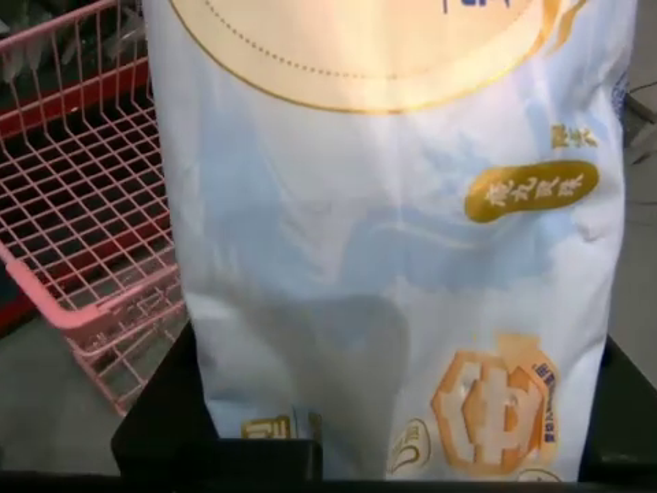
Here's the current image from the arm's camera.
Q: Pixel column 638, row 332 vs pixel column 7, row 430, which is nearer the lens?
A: Pixel column 7, row 430 is nearer the lens.
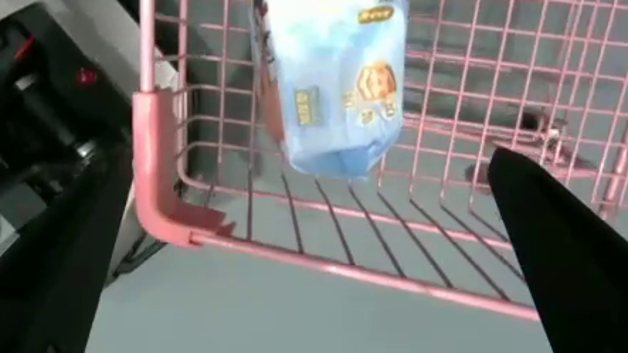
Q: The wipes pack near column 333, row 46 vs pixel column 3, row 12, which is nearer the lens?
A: The wipes pack near column 333, row 46 is nearer the lens.
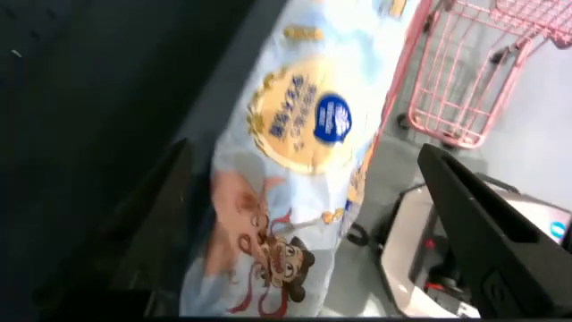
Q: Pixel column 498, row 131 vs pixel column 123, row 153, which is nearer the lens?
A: Pixel column 123, row 153 is nearer the lens.
